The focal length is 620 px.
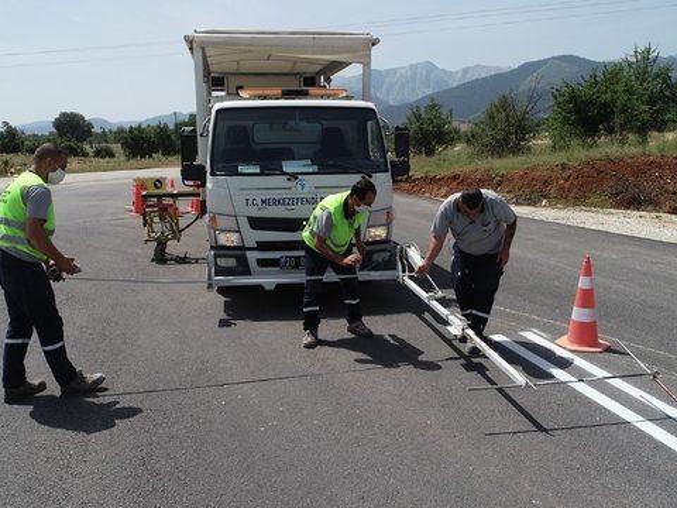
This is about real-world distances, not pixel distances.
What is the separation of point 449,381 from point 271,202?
290cm

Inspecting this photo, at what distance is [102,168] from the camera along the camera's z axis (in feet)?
160

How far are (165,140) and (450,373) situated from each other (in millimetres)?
74101

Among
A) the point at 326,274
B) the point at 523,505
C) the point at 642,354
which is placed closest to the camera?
the point at 523,505

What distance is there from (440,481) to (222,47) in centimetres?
670

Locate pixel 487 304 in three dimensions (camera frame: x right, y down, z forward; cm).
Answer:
(135, 46, 566)

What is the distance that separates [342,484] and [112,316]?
4.40 m

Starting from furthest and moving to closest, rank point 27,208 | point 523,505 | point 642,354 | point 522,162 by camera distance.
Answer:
1. point 522,162
2. point 642,354
3. point 27,208
4. point 523,505

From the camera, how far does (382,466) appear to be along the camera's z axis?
3.66m

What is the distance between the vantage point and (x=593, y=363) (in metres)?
5.34

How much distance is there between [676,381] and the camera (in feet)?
16.2

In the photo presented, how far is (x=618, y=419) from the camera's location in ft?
14.0

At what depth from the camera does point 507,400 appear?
4.59 m

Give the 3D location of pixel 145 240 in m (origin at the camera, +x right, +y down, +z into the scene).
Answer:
(-3.17, -0.22, 10.11)

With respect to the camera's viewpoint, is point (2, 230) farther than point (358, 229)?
No

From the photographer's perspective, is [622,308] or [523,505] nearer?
[523,505]

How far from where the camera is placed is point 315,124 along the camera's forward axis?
733 cm

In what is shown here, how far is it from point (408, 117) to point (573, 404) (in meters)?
40.2

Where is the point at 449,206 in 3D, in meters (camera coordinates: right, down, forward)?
(0.97, -0.42, 5.47)

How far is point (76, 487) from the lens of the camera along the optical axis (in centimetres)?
348

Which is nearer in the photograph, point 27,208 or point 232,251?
point 27,208

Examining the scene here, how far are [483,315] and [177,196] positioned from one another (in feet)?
20.4

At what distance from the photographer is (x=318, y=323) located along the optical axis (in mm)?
5931
